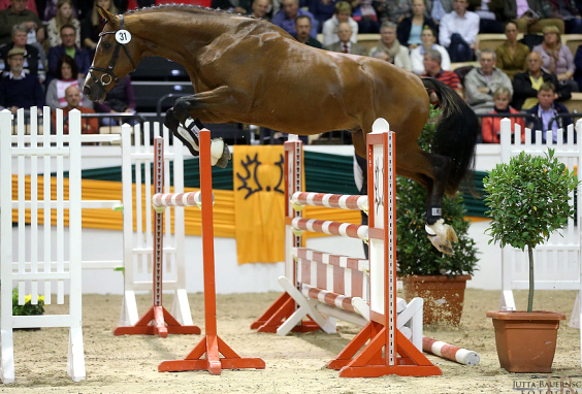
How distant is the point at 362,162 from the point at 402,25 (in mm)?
9038

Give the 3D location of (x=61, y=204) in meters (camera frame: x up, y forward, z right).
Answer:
(-0.04, 7.65, -1.11)

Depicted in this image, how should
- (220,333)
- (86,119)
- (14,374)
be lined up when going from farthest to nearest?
(86,119) → (220,333) → (14,374)

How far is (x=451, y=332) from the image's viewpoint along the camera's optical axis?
1050 centimetres

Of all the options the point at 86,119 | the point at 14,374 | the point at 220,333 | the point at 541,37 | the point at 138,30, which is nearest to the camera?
the point at 14,374

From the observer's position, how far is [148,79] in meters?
19.4

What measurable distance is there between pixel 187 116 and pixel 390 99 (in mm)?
1656

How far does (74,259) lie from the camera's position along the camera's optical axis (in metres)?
7.47

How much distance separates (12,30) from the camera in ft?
57.5

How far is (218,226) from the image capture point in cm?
1522

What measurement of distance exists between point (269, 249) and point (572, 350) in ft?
21.3

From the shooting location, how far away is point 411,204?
10673 millimetres

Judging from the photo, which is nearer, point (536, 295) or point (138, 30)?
point (138, 30)

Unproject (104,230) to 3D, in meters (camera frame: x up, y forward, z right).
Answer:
(-0.32, 14.95, -1.76)

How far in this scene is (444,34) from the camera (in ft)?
64.9

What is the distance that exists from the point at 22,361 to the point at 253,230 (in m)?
6.83

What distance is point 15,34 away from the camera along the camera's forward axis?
1732 cm

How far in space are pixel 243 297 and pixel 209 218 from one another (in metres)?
7.23

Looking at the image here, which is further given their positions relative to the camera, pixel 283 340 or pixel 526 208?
pixel 283 340

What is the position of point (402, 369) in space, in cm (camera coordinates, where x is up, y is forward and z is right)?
(-80, 735, 52)

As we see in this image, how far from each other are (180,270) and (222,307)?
244 cm

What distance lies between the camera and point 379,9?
20.7 m

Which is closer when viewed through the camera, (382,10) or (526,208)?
(526,208)
